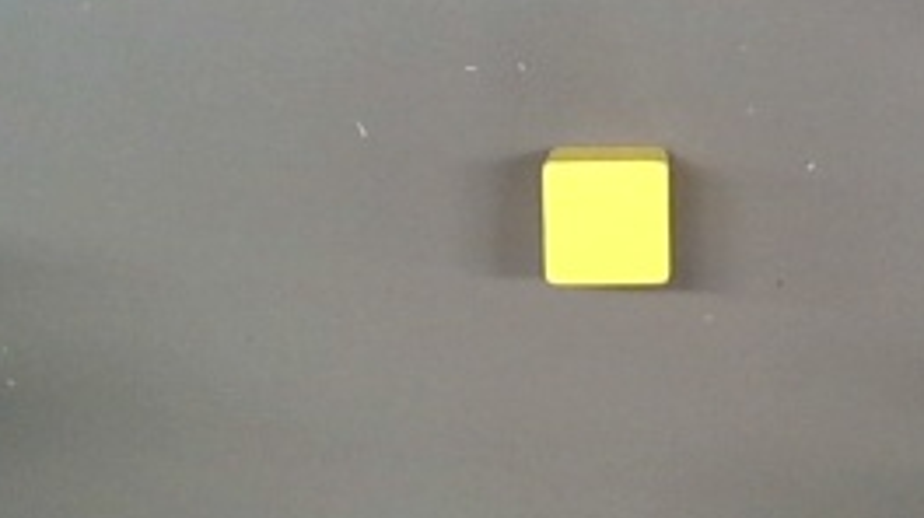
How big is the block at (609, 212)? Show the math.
Real size ~ 5.6 cm
Opposite edges: (609, 148), (609, 288)
Size in pixels = 288 - 148 = 140 px
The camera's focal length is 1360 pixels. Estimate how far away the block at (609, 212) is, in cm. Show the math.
Depth = focal length * real size / size in pixels = 1360 * 5.6 / 140 = 54.4 cm
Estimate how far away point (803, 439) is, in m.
0.59
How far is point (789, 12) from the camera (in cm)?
57.6
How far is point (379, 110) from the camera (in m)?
0.58
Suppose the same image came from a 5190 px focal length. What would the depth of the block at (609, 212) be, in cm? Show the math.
Depth = focal length * real size / size in pixels = 5190 * 5.6 / 140 = 207.6 cm
